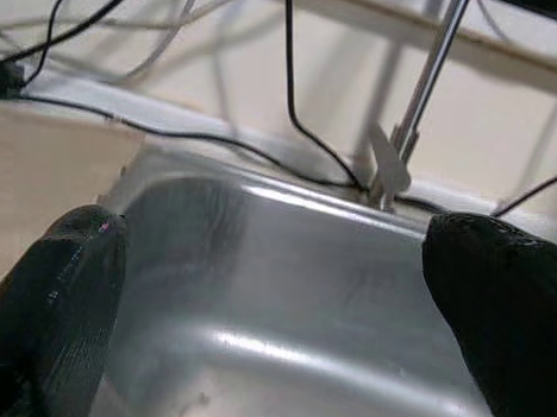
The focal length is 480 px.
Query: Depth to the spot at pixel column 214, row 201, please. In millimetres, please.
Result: 434 millimetres.
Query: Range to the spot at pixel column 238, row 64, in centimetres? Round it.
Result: 52 centimetres.
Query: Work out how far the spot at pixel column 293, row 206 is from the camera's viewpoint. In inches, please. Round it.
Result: 18 inches.
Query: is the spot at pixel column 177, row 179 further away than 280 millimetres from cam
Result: Yes.
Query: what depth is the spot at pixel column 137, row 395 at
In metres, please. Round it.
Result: 0.40 metres.
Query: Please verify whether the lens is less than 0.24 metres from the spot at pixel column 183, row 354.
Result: No.
